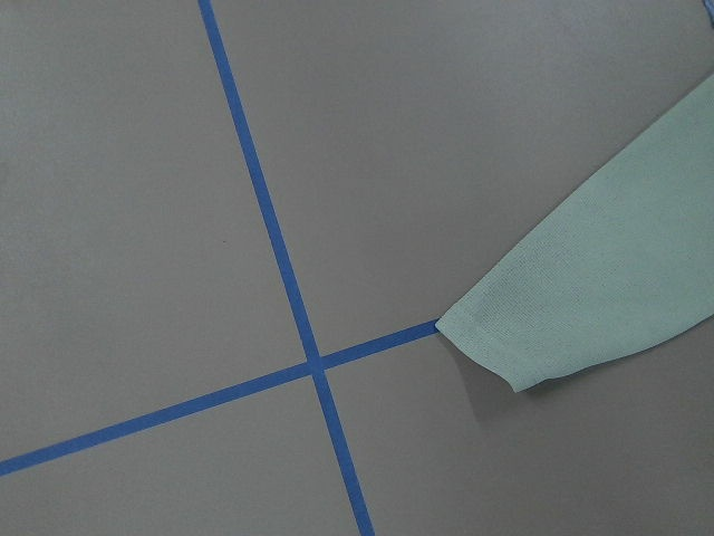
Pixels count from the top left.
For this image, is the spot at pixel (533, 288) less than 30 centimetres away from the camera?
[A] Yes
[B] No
B
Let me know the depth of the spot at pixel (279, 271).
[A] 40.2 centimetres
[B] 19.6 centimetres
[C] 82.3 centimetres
A
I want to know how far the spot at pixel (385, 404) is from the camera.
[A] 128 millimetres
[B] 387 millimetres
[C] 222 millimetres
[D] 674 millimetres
B
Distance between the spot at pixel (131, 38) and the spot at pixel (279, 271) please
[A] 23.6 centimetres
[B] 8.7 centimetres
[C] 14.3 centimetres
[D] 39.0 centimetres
A
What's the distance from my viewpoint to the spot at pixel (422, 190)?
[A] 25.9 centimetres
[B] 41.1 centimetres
B
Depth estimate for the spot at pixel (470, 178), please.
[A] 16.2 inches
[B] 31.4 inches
A
